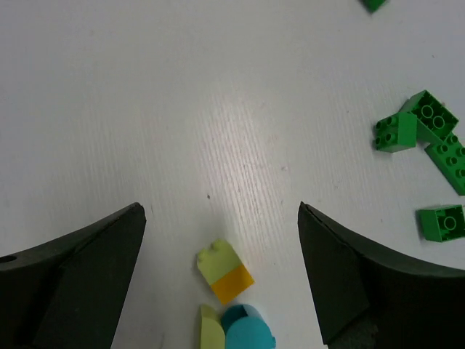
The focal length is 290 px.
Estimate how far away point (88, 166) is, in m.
0.26
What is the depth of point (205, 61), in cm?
27.8
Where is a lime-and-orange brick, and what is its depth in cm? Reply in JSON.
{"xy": [220, 265], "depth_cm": 23.2}
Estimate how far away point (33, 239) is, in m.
0.24
